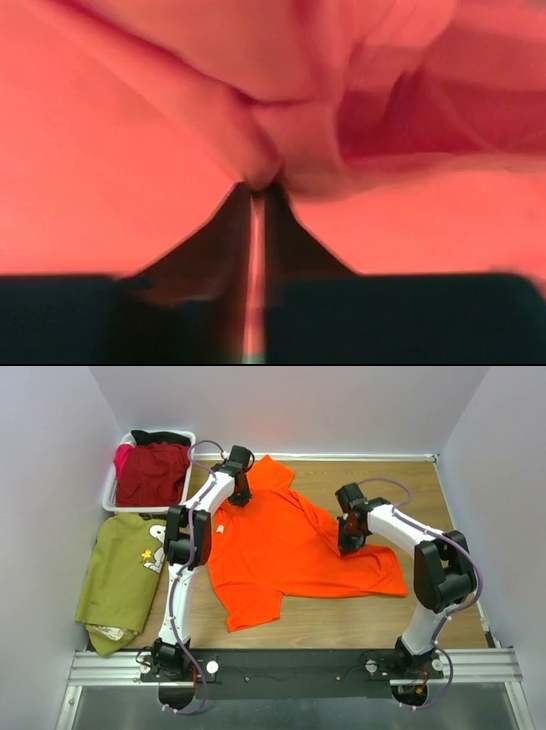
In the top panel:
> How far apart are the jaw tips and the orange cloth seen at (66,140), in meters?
Close to 0.081 meters.
